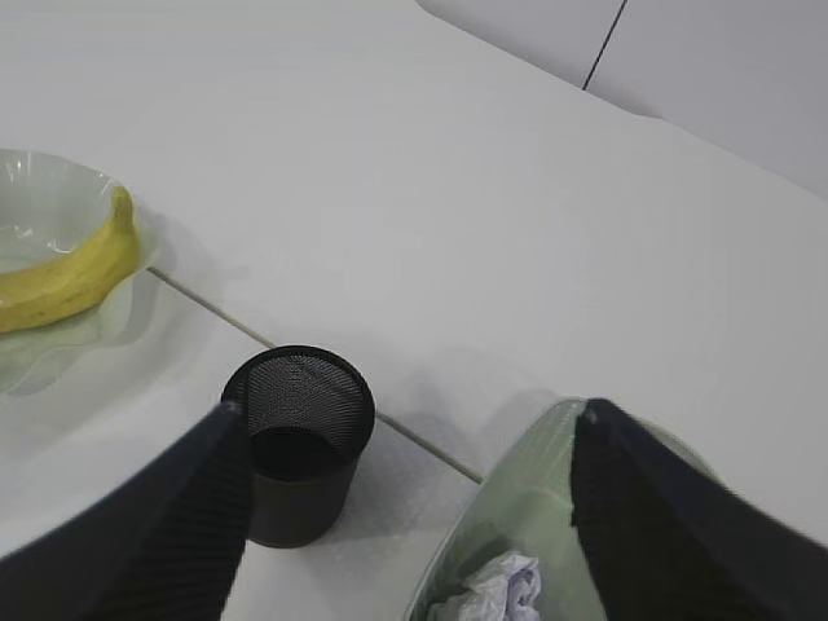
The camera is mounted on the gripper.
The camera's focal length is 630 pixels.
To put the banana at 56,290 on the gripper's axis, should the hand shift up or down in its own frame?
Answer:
Down
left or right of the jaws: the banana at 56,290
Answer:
Left
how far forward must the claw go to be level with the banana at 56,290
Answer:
Around 0.309 meters
